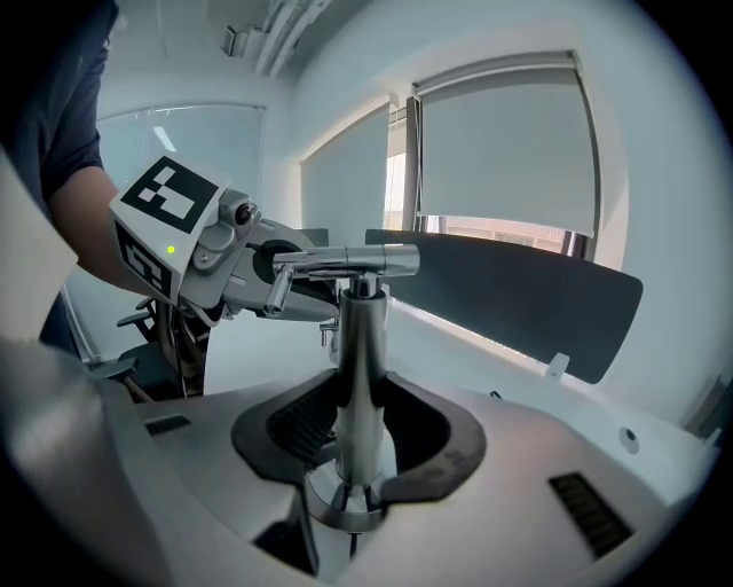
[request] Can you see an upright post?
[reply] Yes.
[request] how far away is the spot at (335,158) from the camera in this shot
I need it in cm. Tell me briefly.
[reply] 105.4 centimetres, roughly.
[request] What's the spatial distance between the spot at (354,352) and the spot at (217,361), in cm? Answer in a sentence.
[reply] My estimate is 40.7 centimetres.
